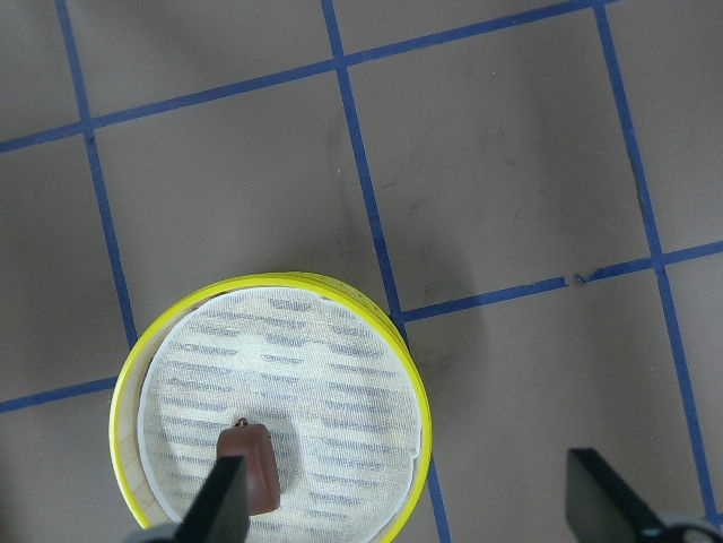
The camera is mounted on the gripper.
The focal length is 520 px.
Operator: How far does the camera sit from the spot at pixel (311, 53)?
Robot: about 0.476 m
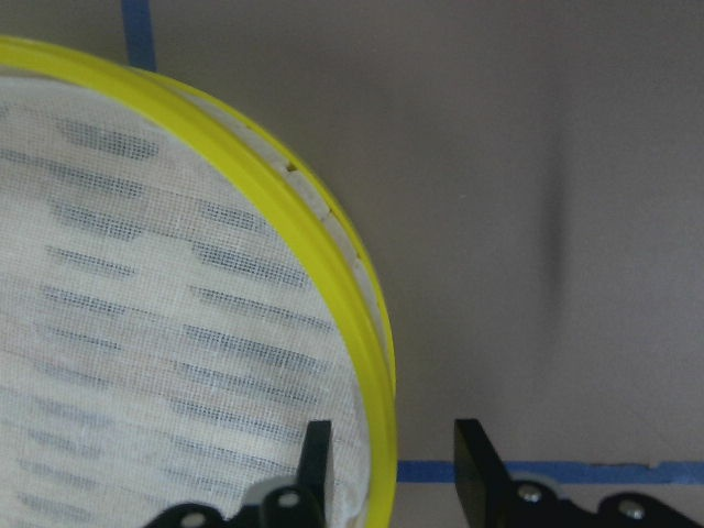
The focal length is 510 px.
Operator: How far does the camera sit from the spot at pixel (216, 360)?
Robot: about 0.174 m
